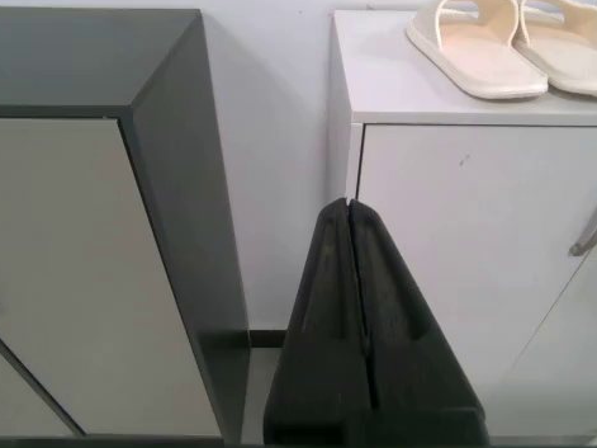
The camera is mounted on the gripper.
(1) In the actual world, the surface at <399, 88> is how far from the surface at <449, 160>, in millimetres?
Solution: Looks like 64 mm.
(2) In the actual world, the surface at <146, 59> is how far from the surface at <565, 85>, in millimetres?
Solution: Looks like 319 mm.
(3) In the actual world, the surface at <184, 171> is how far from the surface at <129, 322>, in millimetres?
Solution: Looks like 174 mm.
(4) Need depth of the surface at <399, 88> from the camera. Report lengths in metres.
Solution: It's 0.300 m away.
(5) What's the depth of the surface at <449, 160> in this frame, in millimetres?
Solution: About 295 mm.
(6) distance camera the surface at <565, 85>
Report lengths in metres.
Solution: I'd estimate 0.281 m.
